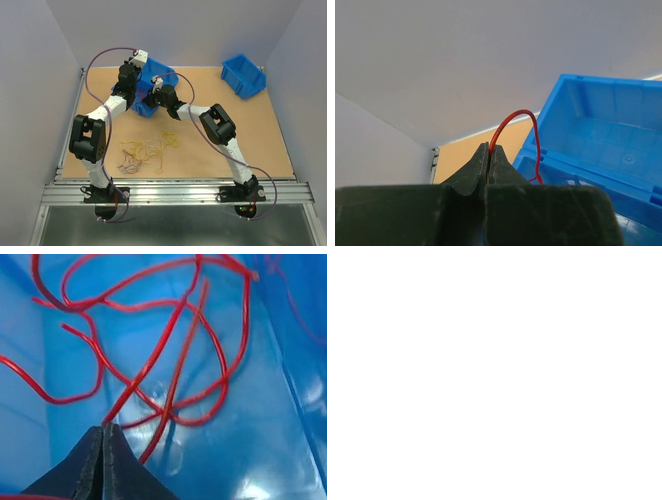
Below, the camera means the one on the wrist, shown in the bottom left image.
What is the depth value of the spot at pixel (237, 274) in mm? 212mm.
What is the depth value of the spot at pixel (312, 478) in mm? 167mm.
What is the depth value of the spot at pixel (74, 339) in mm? 226mm.
